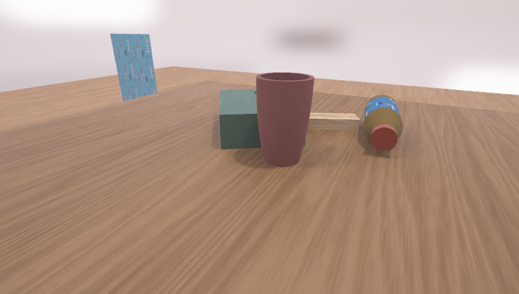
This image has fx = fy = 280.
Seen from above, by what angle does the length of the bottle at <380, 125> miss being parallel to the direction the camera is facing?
21 deg

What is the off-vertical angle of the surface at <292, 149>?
9 deg

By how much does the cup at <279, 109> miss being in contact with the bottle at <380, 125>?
8.2 centimetres

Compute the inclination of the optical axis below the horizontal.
23 deg

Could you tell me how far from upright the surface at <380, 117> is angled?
63 deg

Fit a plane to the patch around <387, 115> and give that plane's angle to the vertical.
68 deg

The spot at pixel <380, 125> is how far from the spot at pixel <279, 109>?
14.0 centimetres

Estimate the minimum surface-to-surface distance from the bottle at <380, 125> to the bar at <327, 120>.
0.6 centimetres

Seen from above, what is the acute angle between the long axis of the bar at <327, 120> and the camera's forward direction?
86 deg

